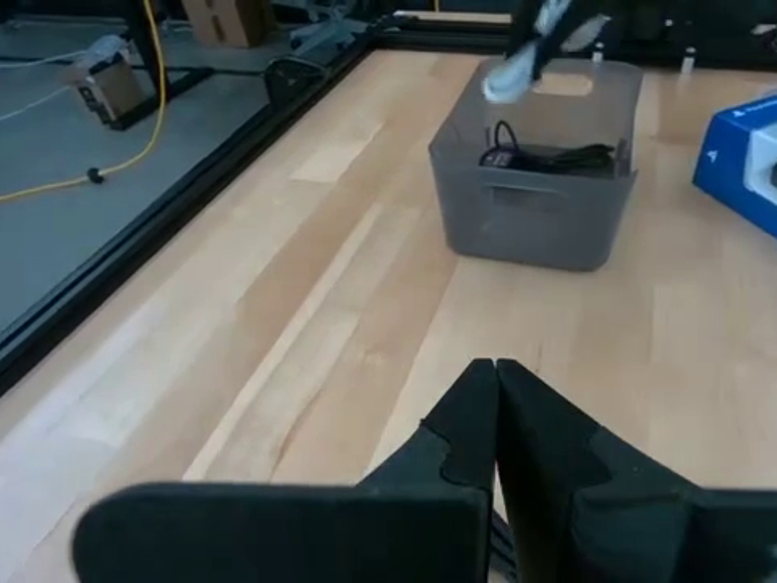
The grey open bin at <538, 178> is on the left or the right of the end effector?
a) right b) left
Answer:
a
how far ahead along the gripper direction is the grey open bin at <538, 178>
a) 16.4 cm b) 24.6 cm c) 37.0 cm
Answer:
b
